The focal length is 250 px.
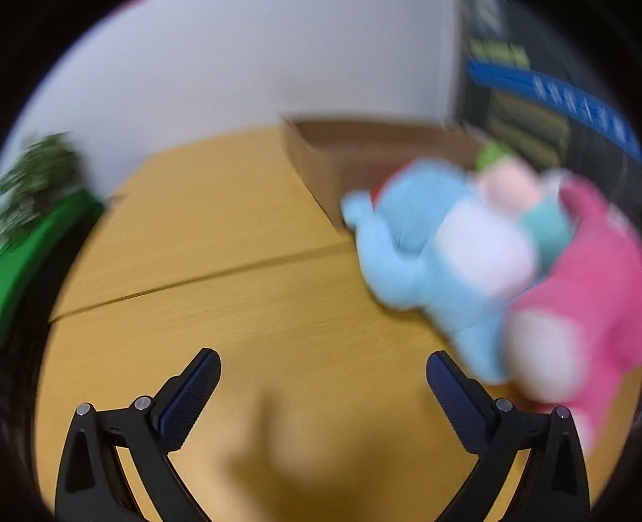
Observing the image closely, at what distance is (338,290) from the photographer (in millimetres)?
206

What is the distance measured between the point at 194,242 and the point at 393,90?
1.032 metres

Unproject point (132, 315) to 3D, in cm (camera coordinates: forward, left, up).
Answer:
(18.0, 17.9, -3.7)

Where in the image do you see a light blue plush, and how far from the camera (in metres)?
(425, 257), 0.146 metres

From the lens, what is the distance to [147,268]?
0.223 m

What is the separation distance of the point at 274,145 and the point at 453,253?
54.0 cm

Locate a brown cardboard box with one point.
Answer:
(317, 161)

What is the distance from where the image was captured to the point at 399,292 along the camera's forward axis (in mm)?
151

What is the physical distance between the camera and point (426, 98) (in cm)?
84.8

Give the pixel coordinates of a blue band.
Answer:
(562, 96)

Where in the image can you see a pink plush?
(582, 305)

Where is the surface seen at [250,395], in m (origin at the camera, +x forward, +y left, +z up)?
(0.142, 0.046, -0.077)

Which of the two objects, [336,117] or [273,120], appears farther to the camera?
[273,120]

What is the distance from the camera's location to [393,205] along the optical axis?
170mm

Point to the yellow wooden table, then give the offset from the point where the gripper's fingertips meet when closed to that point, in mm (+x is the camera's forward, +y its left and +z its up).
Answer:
(241, 305), offset (63, 66, 11)

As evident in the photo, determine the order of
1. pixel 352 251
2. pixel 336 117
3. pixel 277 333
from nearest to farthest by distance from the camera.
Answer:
pixel 277 333, pixel 352 251, pixel 336 117

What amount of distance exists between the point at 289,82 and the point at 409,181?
2.724 ft

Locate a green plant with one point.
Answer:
[36, 181]

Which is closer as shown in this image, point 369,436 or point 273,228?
point 369,436

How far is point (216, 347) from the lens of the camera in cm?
16.6

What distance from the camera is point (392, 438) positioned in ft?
0.402

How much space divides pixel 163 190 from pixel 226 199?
180mm

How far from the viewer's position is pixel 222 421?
0.419 feet
